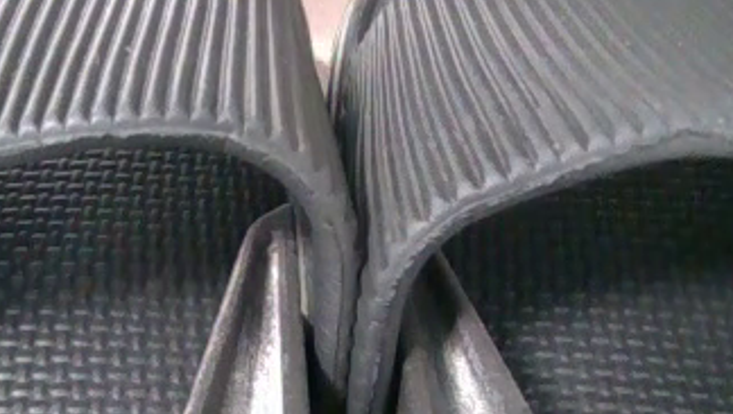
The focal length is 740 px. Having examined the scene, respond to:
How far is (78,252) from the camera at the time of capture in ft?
0.518

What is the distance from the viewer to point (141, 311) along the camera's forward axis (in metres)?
0.155

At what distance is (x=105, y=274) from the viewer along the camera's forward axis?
0.515ft

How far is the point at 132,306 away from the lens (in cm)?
15.5

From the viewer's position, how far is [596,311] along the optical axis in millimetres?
169

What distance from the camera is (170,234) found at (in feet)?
0.516

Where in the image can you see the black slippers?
(311, 134)
